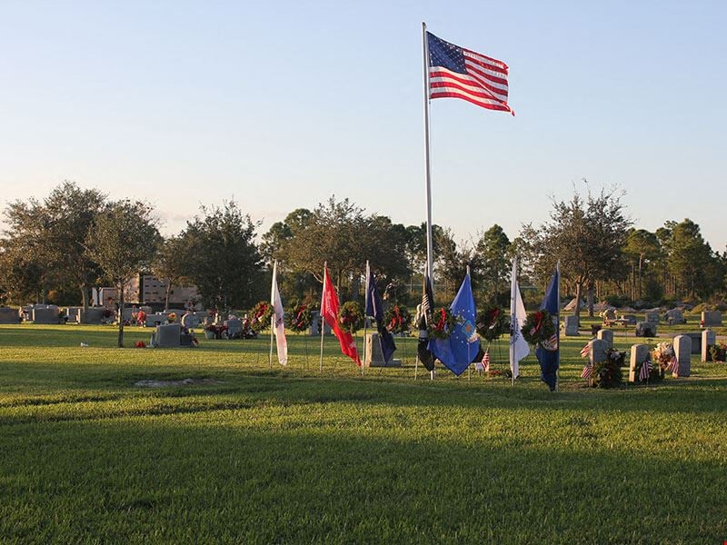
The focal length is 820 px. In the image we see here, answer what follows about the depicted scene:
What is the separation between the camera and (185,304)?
233 feet

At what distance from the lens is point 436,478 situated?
7.66 meters

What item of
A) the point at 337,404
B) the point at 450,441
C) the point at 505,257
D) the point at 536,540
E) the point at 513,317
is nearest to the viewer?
the point at 536,540

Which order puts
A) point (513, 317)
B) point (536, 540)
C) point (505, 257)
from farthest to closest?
point (505, 257) > point (513, 317) > point (536, 540)

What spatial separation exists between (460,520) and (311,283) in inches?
2732

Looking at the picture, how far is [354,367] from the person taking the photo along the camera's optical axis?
778 inches

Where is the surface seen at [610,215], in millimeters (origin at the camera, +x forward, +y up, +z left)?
(52500, 3627, -15756)

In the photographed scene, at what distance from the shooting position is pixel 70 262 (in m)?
56.3

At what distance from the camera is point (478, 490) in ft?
23.7

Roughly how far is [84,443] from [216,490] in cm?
284

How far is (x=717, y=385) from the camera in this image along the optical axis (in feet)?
52.1

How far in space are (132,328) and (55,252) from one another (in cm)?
1465

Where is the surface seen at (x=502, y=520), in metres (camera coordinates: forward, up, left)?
(6.34, -1.91, -1.08)

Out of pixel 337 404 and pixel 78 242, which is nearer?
pixel 337 404

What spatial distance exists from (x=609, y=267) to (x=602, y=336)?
97.7ft

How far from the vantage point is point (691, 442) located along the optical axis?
9.64 m

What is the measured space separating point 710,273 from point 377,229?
35.4 metres

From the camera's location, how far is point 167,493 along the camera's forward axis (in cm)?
697

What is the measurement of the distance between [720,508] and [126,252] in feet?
78.2

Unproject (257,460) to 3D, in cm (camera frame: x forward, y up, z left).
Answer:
(831, -190, 107)

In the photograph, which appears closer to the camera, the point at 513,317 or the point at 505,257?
the point at 513,317

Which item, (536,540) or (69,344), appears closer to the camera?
(536,540)

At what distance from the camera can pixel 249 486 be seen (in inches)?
285
